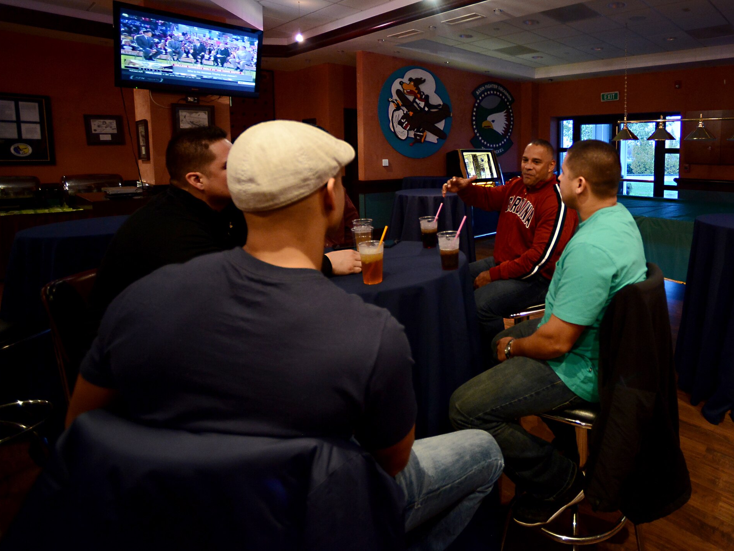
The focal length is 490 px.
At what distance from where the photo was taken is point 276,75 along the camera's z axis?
8.30 metres

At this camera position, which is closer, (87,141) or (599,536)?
(599,536)

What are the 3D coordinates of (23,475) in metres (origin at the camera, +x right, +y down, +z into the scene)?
(-1.47, 0.85, 2.10)

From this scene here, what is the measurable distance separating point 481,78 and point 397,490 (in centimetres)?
936

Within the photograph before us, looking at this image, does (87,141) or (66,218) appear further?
(87,141)

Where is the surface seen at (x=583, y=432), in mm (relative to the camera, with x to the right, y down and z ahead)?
(681, 495, 1541)

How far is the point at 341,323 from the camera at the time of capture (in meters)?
0.73

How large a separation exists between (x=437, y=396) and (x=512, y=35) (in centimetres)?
648

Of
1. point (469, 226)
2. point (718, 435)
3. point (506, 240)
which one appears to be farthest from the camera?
point (469, 226)

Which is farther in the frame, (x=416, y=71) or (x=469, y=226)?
(x=416, y=71)

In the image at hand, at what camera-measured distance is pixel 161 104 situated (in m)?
5.00

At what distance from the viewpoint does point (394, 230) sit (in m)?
5.31

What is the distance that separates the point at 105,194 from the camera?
468 cm

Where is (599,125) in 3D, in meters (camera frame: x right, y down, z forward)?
(4.79, -3.08, 10.08)

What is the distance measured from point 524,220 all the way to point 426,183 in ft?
15.3

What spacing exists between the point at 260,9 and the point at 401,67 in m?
2.63

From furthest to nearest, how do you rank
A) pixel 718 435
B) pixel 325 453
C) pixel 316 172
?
pixel 718 435
pixel 316 172
pixel 325 453

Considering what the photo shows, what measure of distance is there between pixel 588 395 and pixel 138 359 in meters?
1.28

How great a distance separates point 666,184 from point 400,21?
617cm

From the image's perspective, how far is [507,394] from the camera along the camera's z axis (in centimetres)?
149

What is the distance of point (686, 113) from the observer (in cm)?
825

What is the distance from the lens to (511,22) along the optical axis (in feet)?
19.7

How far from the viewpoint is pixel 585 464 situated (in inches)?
59.0
